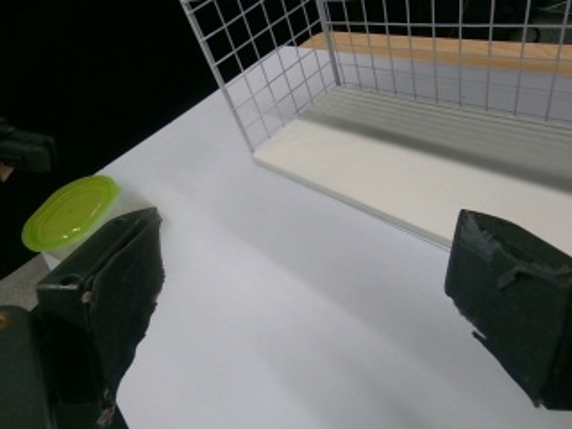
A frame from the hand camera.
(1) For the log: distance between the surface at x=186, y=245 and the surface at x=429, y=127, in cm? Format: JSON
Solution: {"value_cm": 26.5}
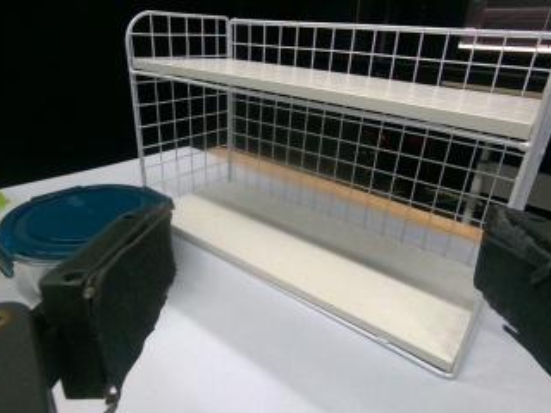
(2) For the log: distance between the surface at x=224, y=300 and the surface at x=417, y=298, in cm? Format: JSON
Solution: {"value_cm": 18.4}
